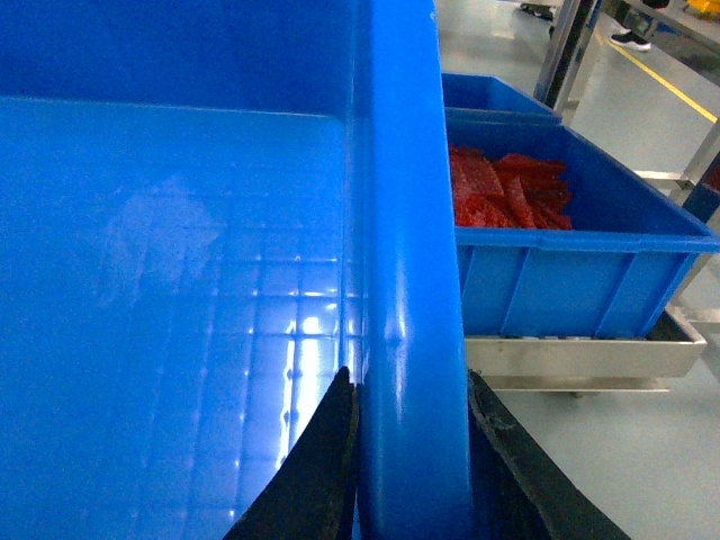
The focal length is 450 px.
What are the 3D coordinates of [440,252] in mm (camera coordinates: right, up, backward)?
(14, 5, -87)

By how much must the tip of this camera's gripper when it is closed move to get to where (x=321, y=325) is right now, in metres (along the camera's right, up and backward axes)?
(-0.034, -0.001, -0.131)

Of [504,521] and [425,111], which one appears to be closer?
[504,521]

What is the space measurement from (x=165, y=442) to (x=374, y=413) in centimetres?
17.2

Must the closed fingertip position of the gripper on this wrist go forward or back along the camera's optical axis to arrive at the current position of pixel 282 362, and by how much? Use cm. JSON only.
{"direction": "forward", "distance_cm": 12.4}

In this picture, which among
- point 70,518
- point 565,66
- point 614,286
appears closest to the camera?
point 70,518

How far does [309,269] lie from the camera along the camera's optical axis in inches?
9.81

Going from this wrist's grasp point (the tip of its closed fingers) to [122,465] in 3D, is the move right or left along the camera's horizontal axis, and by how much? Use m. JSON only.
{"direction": "left", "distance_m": 0.122}

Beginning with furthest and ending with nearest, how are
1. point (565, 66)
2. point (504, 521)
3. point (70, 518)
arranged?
1. point (565, 66)
2. point (70, 518)
3. point (504, 521)

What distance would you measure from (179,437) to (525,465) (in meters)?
0.188

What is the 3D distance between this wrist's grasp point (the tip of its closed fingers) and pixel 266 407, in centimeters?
13.3

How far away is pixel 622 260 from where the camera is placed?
0.543 m

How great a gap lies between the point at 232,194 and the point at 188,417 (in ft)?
0.411

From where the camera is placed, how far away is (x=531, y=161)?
849 millimetres

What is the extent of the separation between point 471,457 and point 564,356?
0.611 metres

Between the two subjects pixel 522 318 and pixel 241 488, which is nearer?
pixel 241 488

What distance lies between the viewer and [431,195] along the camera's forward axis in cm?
9.2

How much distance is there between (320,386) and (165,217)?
0.132m

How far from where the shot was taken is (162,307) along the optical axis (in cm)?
23.7

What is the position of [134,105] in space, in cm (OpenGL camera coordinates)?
(-15.1, 11.2, -28.7)

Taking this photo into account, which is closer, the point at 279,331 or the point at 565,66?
the point at 279,331

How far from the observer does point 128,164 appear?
265mm

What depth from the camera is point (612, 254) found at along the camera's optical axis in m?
0.535

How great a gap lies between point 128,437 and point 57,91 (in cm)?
22.2

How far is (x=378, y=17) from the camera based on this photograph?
11.0 cm

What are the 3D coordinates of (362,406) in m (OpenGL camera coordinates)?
(-0.001, -0.022, -0.079)

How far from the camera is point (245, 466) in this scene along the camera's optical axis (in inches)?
7.91
